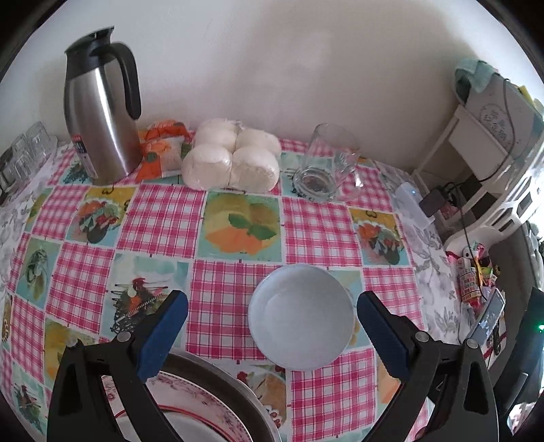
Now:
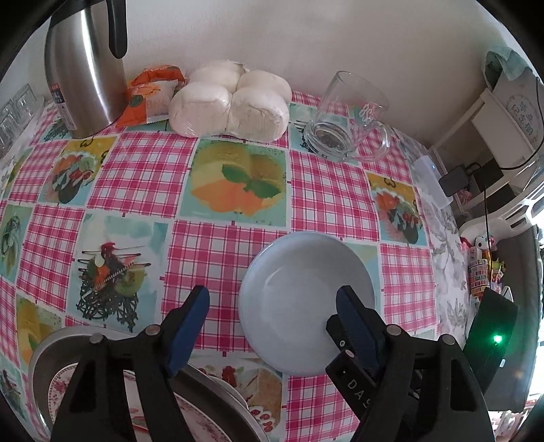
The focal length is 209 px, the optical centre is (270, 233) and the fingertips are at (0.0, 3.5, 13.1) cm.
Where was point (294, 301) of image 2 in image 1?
[292, 319]
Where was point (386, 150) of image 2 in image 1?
[359, 190]
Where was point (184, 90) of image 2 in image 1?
[194, 152]
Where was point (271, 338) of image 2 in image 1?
[275, 347]
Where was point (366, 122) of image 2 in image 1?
[344, 166]
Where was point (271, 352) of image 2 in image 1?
[276, 358]
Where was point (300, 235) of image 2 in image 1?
[292, 267]
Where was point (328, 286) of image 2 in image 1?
[319, 306]
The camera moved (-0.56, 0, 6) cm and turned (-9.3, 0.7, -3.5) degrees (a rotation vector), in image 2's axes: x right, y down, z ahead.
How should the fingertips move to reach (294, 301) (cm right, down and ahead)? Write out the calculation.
Match in image 1: (292, 319)
Lens distortion: too large to triangulate
Depth ≈ 16.8 cm
Right of the camera ≈ 2.0 cm
Down from the camera ≈ 5.7 cm
From the fingertips = (right, down, depth) − fingertips = (2.0, 5.7, 16.8) − (0.0, 3.5, 13.1) = (2.0, 2.2, 3.7) cm
Is that point where the fingertips would close? no
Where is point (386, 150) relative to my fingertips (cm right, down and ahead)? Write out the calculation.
Match in image 1: (359, 190)
Lens distortion: too large to triangulate
Depth ≈ 20.4 cm
Right of the camera ≈ 13.5 cm
Down from the camera ≈ -9.8 cm
From the fingertips = (right, down, depth) − fingertips = (13.5, -9.8, 20.4) − (0.0, 3.5, 13.1) = (13.5, -13.3, 7.3) cm
Is that point where the fingertips would close? no
